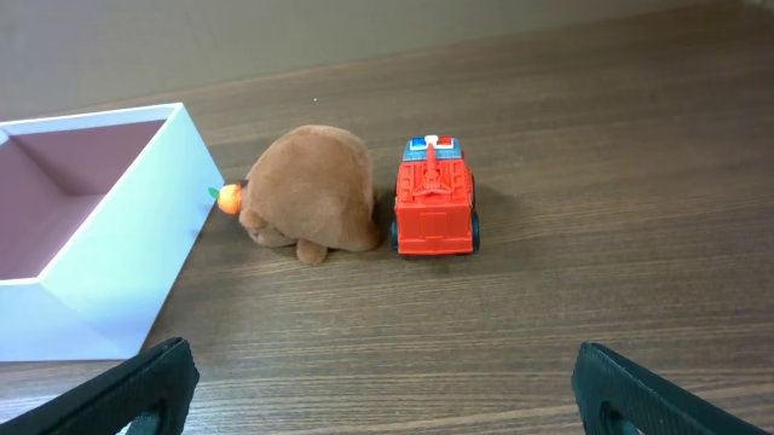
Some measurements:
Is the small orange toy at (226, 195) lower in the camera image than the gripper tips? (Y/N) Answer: N
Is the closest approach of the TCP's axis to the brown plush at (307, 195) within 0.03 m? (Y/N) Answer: N
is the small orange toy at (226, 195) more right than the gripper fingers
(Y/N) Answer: N
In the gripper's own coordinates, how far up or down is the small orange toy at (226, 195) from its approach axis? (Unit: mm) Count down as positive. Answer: 43
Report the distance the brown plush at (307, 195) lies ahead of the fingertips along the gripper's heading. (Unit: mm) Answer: 179
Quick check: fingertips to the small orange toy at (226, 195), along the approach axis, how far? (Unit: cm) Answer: 21.8
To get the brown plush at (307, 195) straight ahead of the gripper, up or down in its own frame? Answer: down
